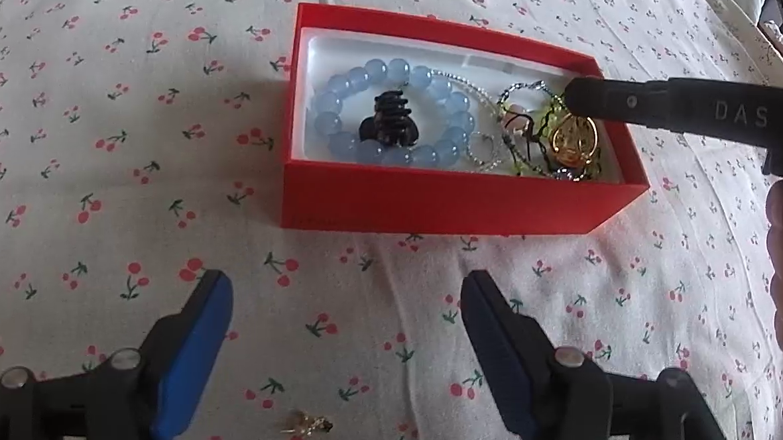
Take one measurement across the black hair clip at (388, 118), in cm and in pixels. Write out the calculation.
Physical span ≈ 2.3 cm
Edge pixels: (388, 91), (388, 147)
Span in pixels = 147 − 91 = 56 px
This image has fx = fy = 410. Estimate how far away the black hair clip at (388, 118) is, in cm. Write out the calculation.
Depth = focal length × physical span ÷ span in pixels = 410 × 2.3 ÷ 56 = 16.8 cm
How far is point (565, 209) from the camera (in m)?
0.17
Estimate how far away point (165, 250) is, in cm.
16.3
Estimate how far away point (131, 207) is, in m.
0.17
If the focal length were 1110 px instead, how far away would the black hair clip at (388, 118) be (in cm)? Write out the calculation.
Depth = focal length × physical span ÷ span in pixels = 1110 × 2.3 ÷ 56 = 45.6 cm
